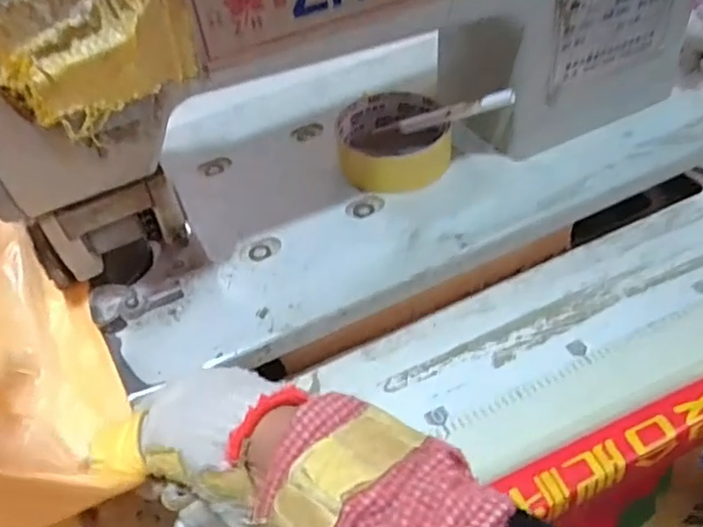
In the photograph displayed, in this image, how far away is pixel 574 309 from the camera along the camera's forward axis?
42.4 cm

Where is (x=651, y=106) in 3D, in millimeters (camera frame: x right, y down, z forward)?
(219, -115, 469)

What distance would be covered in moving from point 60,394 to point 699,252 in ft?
1.382

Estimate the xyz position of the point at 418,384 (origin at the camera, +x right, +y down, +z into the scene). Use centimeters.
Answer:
(4.1, 7.5, 39.8)

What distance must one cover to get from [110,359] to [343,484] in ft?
0.580

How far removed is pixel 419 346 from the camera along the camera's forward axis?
0.416m

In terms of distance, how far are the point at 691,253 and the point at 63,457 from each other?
0.416 meters

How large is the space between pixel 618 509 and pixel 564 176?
425 millimetres

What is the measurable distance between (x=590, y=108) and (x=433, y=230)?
0.147 m

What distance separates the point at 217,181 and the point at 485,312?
213 mm

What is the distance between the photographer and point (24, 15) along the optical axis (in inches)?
10.36

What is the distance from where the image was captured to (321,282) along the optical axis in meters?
0.392

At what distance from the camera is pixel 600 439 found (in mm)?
357

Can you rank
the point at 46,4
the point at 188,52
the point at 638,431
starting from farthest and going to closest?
1. the point at 638,431
2. the point at 188,52
3. the point at 46,4

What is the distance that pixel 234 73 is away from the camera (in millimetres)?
323

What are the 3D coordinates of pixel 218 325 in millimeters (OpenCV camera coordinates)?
(-78, 36, 376)

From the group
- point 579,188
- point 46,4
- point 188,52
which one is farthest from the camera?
point 579,188

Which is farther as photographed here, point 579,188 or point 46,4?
point 579,188

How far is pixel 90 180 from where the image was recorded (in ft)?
1.059

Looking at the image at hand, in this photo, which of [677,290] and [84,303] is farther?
[677,290]

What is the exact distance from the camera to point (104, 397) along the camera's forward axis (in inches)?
13.72

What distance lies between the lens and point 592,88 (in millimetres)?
434

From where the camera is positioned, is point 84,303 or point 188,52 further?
point 84,303
